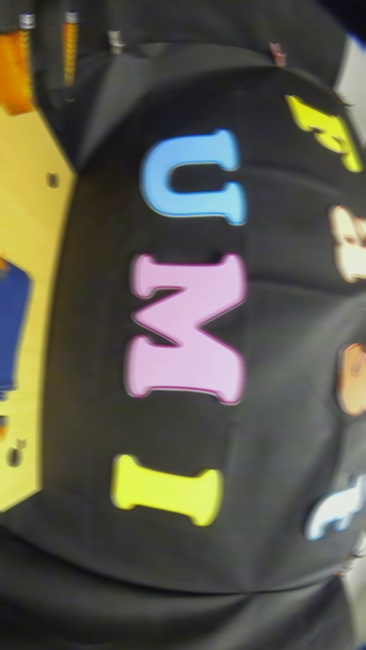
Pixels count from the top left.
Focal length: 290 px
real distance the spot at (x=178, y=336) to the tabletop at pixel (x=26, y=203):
59.6 centimeters
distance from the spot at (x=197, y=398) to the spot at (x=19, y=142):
87.1 centimeters
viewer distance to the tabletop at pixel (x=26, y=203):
61.3 centimeters
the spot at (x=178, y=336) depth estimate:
69.2 centimeters
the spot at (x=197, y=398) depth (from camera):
66.4 centimeters
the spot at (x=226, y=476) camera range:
62.0 centimeters
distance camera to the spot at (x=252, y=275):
69.4 centimeters
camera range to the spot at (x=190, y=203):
74.0 centimeters
